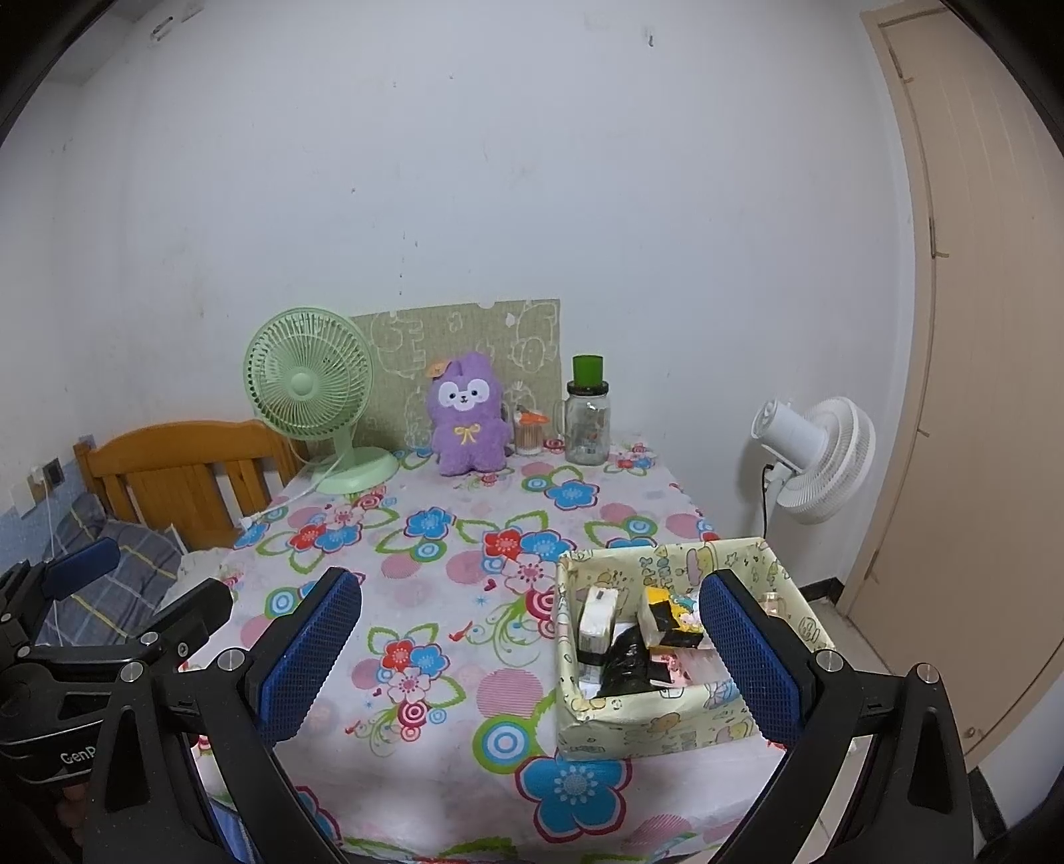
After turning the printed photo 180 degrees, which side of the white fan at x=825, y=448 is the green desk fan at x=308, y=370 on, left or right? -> Right.
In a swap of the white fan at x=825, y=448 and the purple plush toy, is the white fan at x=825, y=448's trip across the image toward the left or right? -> Left.
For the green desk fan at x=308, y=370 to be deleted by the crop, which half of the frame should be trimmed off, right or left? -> Left.
